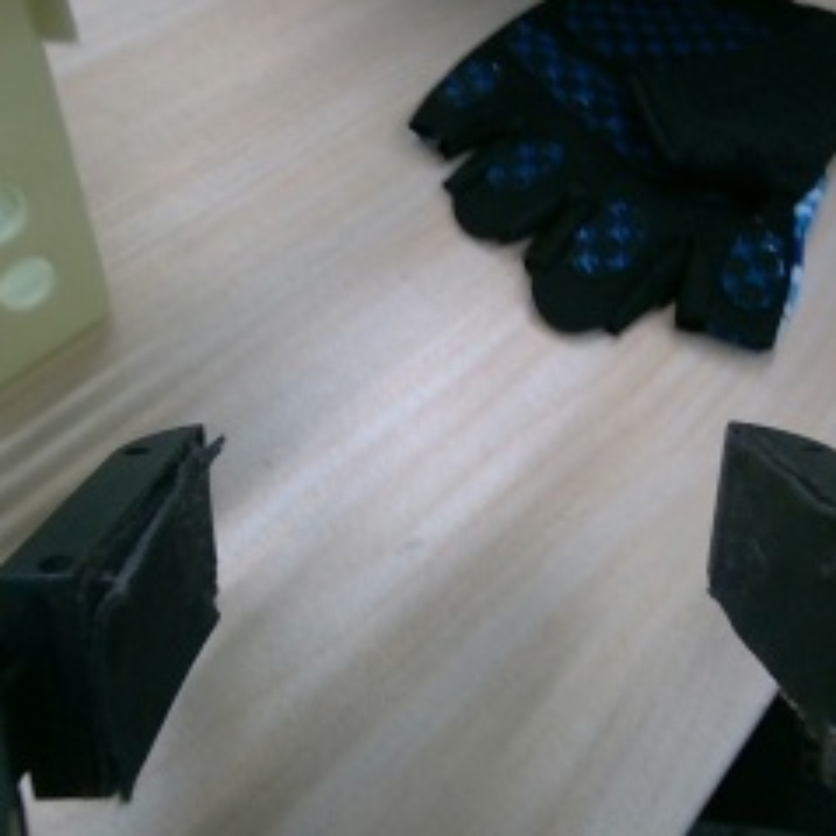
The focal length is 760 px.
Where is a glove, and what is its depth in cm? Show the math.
Position in the image: (603, 176)
Edges: (426, 142), (817, 178)
Apparent span = √((817 - 426)² + (178 - 142)²) = 393 px
True span ≈ 8.5 cm
Distance from the camera = focal length × true span / apparent span = 760 × 8.5 / 393 = 16.4 cm
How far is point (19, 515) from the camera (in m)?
0.121
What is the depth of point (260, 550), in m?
0.123
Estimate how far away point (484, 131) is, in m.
0.167
